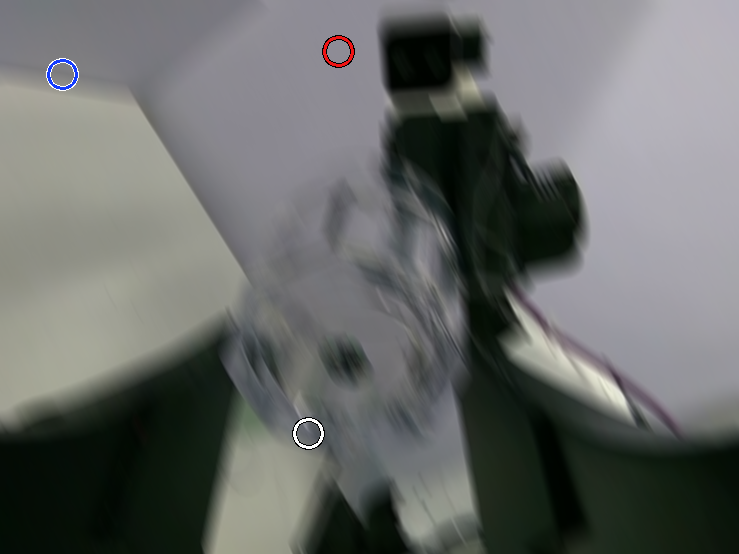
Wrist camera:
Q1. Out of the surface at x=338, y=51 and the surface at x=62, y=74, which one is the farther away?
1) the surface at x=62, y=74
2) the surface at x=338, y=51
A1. 2

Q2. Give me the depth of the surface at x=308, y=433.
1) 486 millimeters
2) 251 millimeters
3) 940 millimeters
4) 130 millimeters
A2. 4

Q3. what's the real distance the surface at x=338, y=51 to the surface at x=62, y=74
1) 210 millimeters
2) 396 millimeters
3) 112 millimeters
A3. 2

